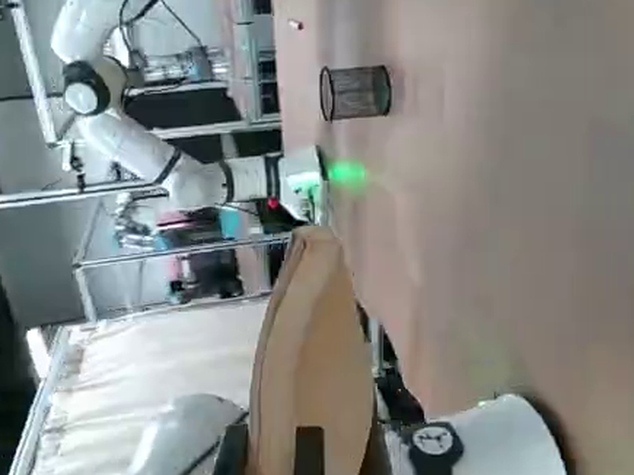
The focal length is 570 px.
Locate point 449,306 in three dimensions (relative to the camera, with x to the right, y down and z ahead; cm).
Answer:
(18.3, 9.6, 78.1)

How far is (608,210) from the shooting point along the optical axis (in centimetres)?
44.9

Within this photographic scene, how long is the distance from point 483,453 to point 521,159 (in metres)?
0.289

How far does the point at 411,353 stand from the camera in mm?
969

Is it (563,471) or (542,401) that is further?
(542,401)

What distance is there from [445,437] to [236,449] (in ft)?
1.522

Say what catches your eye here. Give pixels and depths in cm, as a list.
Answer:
- grey book (308, 351): 16.9 cm

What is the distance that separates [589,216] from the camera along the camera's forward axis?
1.545ft

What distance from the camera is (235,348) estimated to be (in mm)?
2203

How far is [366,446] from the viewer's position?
0.219m

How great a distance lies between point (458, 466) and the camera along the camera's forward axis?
52.6cm

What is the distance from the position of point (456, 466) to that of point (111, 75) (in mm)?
1202

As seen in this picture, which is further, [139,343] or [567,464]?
[139,343]

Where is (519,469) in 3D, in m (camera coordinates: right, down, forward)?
(0.192, 0.221, 0.530)

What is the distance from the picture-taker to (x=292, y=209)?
148.8 centimetres

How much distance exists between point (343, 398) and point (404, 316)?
2.668ft

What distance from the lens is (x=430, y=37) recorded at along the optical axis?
0.733 metres

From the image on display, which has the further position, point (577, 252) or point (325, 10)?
point (325, 10)
